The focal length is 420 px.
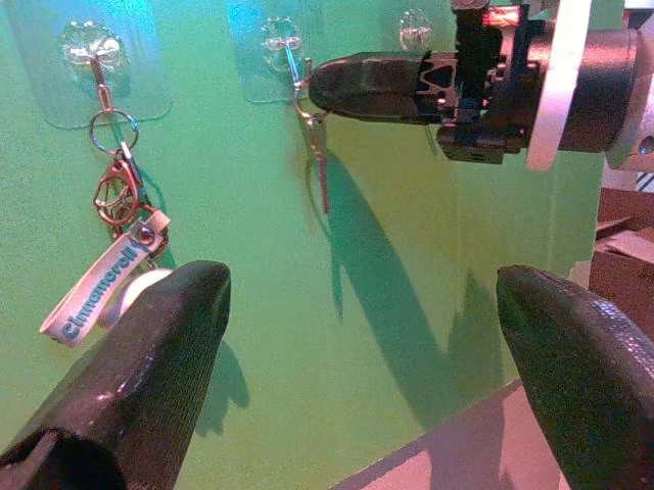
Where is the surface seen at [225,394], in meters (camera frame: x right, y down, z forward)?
(-0.063, 0.090, 0.248)

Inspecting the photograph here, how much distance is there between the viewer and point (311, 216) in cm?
24.7

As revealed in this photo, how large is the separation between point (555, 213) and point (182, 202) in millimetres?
325

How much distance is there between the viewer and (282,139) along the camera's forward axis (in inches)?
8.90

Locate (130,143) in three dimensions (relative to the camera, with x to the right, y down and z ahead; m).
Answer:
(-0.090, -0.045, 0.186)

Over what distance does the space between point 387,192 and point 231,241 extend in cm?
10.7

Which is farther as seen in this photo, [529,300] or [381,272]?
[381,272]

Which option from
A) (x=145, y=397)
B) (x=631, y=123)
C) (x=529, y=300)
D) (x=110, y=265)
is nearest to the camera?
(x=145, y=397)

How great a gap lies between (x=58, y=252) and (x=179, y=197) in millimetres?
57

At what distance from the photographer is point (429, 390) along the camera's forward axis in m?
0.35

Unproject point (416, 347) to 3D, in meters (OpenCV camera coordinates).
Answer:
(0.067, 0.081, 0.326)

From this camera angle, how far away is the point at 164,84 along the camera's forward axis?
0.619 ft

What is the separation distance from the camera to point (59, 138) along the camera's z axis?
0.17 meters

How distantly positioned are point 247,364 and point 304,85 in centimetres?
16.4

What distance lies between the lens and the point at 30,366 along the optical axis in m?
0.19

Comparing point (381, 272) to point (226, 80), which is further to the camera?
point (381, 272)

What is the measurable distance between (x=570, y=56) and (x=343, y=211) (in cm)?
14.4

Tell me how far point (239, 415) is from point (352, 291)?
4.13 inches

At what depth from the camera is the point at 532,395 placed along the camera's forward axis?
87 mm

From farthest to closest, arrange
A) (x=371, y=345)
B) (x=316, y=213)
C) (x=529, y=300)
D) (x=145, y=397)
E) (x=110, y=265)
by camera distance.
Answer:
(x=371, y=345) > (x=316, y=213) > (x=110, y=265) > (x=529, y=300) > (x=145, y=397)

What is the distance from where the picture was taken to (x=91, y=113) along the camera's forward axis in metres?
0.18

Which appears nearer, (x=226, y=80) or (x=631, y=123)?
(x=631, y=123)

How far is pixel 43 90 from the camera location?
16.6 cm
